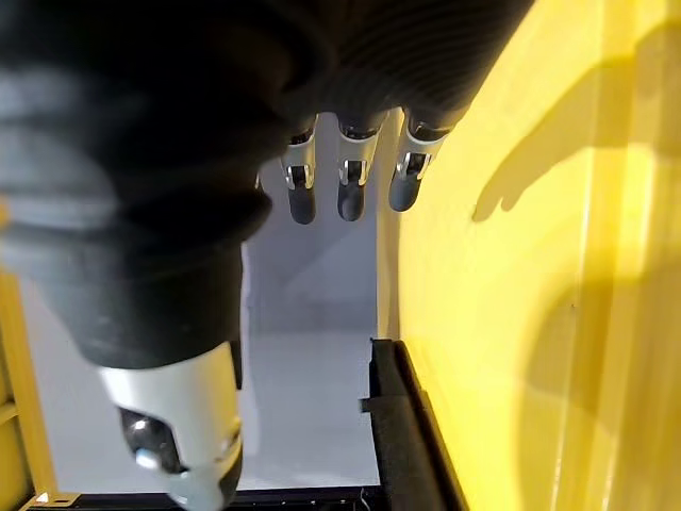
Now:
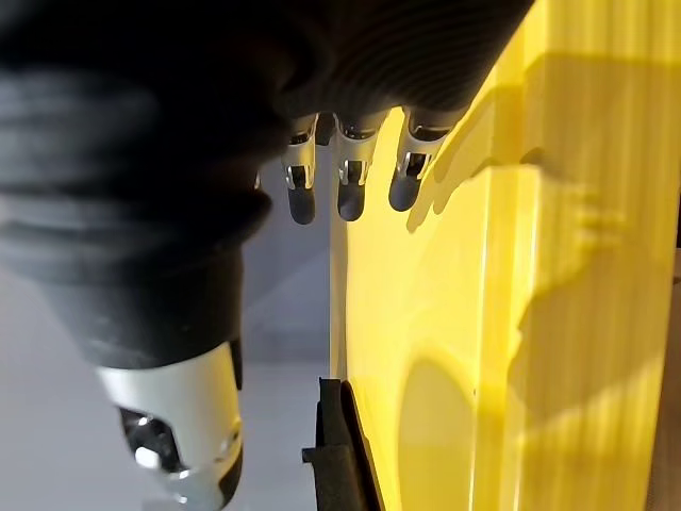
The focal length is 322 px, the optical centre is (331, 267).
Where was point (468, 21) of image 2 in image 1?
on the gripper
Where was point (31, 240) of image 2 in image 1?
on the gripper
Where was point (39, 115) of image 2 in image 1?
on the gripper
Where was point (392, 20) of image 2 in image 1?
on the gripper
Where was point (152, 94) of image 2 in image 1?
on the gripper
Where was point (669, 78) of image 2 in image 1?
out of view
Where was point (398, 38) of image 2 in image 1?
on the gripper
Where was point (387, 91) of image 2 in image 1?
on the gripper
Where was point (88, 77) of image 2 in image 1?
on the gripper
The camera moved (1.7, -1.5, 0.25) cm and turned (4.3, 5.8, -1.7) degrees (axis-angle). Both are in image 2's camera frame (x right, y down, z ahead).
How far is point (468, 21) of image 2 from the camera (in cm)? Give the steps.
In image 1: it moves with the camera, so can't triangulate
Estimated depth ≈ 5.8 cm
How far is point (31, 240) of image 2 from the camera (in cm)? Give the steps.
In image 1: it moves with the camera, so can't triangulate
Estimated depth ≈ 4.9 cm
